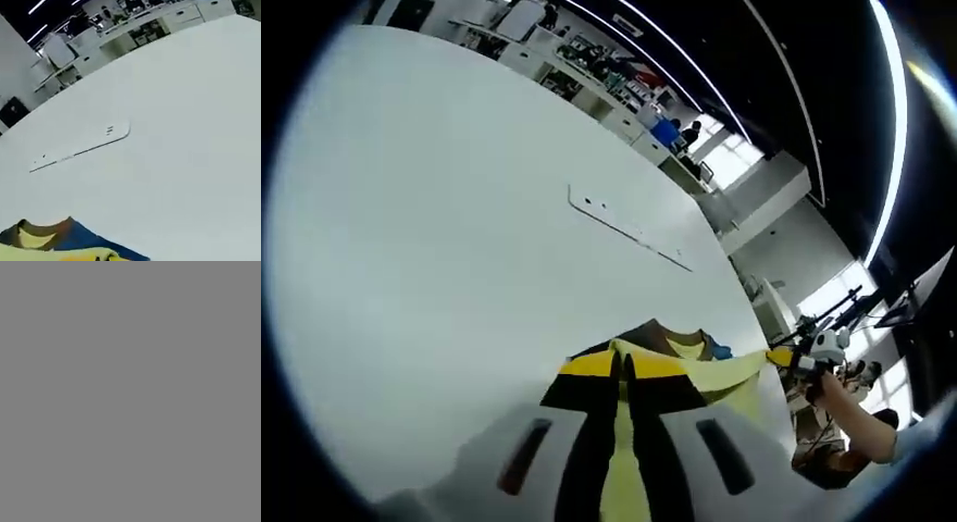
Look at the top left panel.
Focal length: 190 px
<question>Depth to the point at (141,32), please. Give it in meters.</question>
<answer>approximately 4.197 m</answer>
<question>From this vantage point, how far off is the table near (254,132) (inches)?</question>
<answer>approximately 7.7 in</answer>
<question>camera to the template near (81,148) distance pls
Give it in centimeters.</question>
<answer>approximately 37.1 cm</answer>
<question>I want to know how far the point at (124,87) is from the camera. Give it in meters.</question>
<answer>approximately 0.509 m</answer>
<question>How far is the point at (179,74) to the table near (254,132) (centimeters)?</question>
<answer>approximately 24.3 cm</answer>
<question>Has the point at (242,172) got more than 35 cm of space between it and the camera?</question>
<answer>no</answer>
